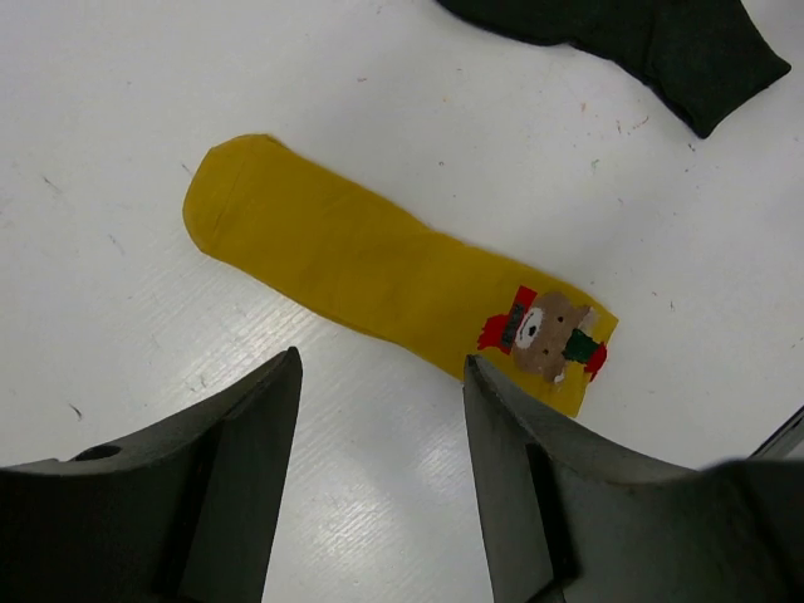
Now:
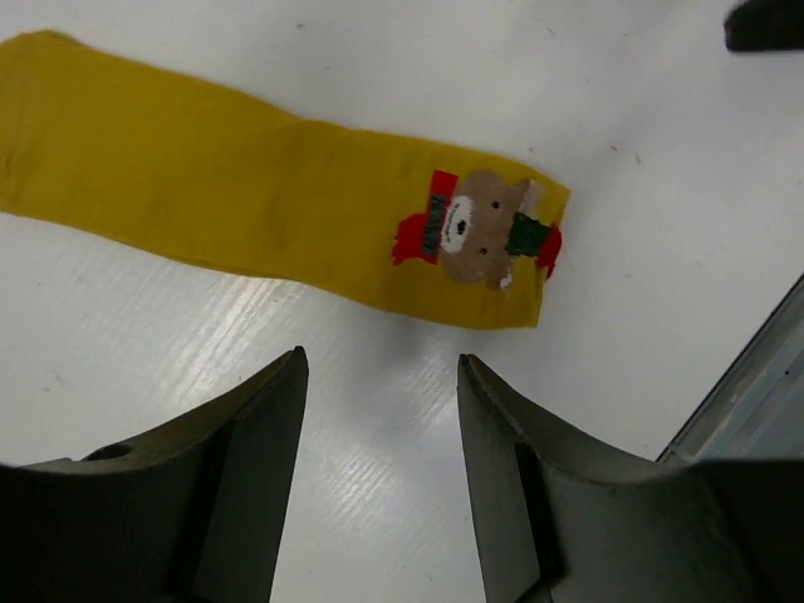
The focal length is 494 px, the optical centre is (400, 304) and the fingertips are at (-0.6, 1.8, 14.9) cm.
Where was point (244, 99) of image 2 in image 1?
[392, 207]
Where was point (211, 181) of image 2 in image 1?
[356, 261]
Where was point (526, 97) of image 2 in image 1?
[595, 244]
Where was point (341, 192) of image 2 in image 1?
[449, 288]
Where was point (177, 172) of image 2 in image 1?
[333, 249]
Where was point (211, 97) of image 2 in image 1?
[369, 201]
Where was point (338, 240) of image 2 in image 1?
[440, 322]
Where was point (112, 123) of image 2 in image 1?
[295, 206]
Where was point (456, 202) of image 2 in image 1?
[532, 312]
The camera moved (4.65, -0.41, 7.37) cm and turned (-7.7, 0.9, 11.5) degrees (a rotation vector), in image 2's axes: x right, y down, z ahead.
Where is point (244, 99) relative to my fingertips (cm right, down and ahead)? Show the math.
In image 1: (392, 207)
Lens distortion: small
With the camera's turn undone = (392, 207) rotated by (7.7, -0.9, -11.5) degrees = (357, 141)
Disparity in x = 357 - 244 = 113 px
Pixels from centre = 357 - 400 = -43 px
Depth = (focal length * move right - pixels from centre * move ahead) / disparity = (494 * 4.65 - (-43) * 7.37) / 113 = (2297.1 - (-316.91)) / 113 = 2614.01 / 113 = 23.1 cm
Right of the camera = (x - centre x) * depth / focal length = (244 - 400) * 23.1 / 494 = -7.3 cm
Down from the camera = (y - centre y) * depth / focal length = (99 - 304) * 23.1 / 494 = -9.6 cm
Offset = (right, down, depth) - fingertips = (-7.3, -9.6, 23.1) - (-0.6, 1.8, 14.9) = (-6.7, -11.4, 8.2) cm
Would closing now pinch that exact spot? no
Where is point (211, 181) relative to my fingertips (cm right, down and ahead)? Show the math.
In image 1: (356, 261)
Lens distortion: small
With the camera's turn undone = (356, 261) rotated by (7.7, -0.9, -11.5) degrees = (333, 204)
Disparity in x = 333 - 211 = 122 px
Pixels from centre = 333 - 400 = -67 px
Depth = (focal length * move right - pixels from centre * move ahead) / disparity = (494 * 4.65 - (-67) * 7.37) / 122 = (2297.1 - (-493.79)) / 122 = 2790.89 / 122 = 22.9 cm
Right of the camera = (x - centre x) * depth / focal length = (211 - 400) * 22.9 / 494 = -8.8 cm
Down from the camera = (y - centre y) * depth / focal length = (181 - 304) * 22.9 / 494 = -5.7 cm
Offset = (right, down, depth) - fingertips = (-8.8, -5.7, 22.9) - (-0.6, 1.8, 14.9) = (-8.2, -7.5, 8.0) cm
Would closing now pinch that exact spot? no
